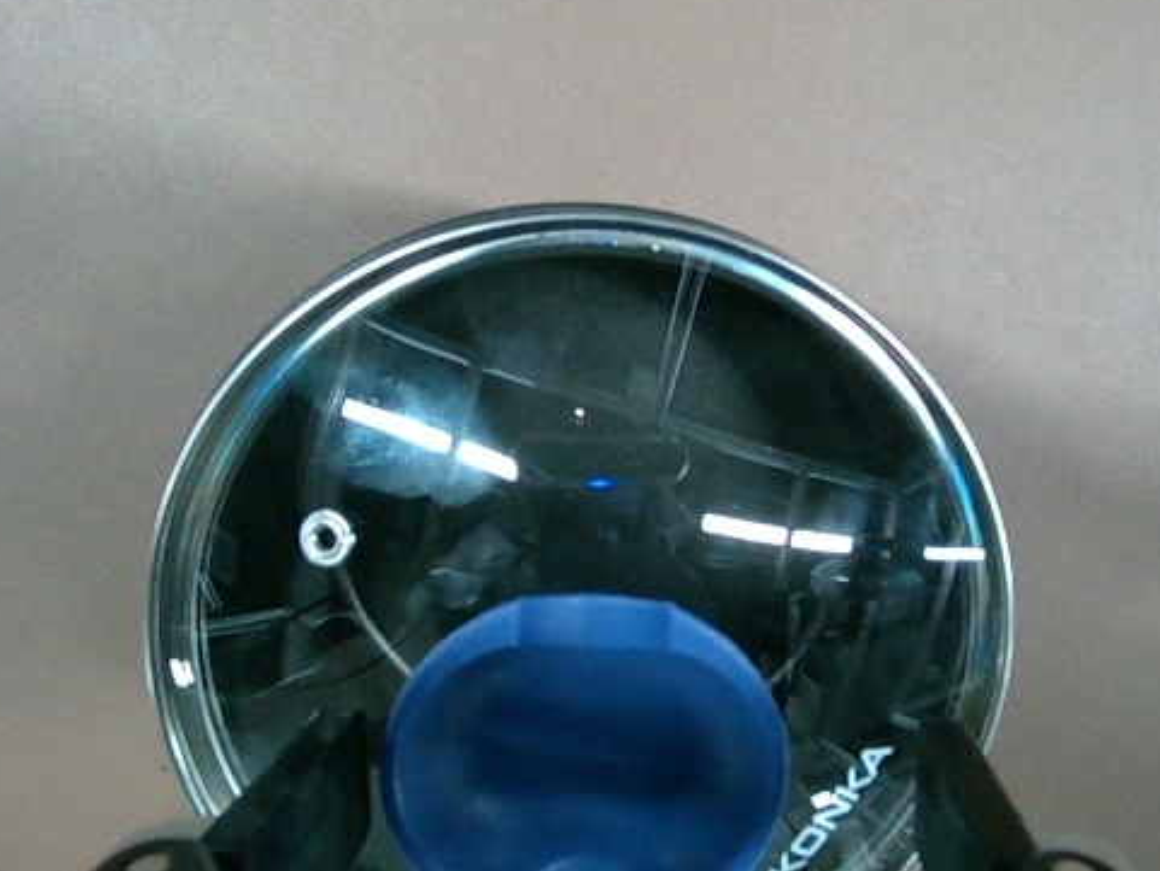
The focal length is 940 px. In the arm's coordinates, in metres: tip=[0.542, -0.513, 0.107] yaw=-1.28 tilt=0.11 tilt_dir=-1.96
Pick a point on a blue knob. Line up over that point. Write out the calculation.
Blue knob: pixel (584, 761)
Going straight down, the gripper lands at: (643, 771)
Gap right in the picture ~ -0.009 m
Gap up in the picture ~ 0.012 m
Picture right, in the arm's axes = (cos(yaw), sin(yaw)) = (cos(-1.28), sin(-1.28)) = (0.287, -0.958)
Picture up, in the arm's axes = (-sin(yaw), cos(yaw)) = (0.958, 0.287)
Move = gap right * picture right + gap up * picture up = -0.009 * (0.287, -0.958) + 0.012 * (0.958, 0.287) = (0.009, 0.012) m
Target = tip + move = (0.542, -0.513) + (0.009, 0.012) = (0.551, -0.501) m
Length of the move = sqrt(0.009**2 + 0.012**2) = 0.015 m
Lined up before moving (within 0.02 m)? 0.015 < 0.02, so yes
